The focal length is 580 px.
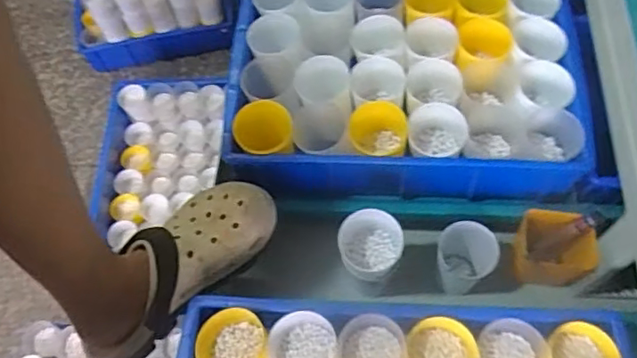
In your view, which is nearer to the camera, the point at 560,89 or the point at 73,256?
the point at 73,256

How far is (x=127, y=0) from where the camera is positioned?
1.37m

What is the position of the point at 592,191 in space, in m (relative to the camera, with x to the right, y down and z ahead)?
(0.305, 0.013, 0.633)

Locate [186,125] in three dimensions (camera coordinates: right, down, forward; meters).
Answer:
(-0.299, -0.124, 1.333)

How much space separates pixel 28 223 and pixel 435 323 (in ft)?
1.20

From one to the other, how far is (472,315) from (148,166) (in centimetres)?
96.0

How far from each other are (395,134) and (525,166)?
0.15m

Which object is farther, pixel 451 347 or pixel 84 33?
pixel 84 33

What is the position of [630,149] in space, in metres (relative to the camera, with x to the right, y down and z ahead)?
(0.311, -0.030, 0.562)

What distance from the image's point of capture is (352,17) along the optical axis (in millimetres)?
677

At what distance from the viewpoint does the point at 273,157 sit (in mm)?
617

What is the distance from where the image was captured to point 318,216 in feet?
2.25

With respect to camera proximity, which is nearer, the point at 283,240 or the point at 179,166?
the point at 283,240

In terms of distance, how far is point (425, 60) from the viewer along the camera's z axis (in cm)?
64.5

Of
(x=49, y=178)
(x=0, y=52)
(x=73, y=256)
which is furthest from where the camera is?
(x=73, y=256)

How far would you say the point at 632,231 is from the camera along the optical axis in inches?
21.78

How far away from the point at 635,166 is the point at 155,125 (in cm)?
104.4

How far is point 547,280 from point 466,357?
0.19 metres

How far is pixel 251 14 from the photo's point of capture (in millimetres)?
706

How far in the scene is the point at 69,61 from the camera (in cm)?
150.2

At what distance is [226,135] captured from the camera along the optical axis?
0.64 m

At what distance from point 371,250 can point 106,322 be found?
27.4cm

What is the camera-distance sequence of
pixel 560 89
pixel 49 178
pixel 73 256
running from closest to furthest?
pixel 49 178, pixel 73 256, pixel 560 89
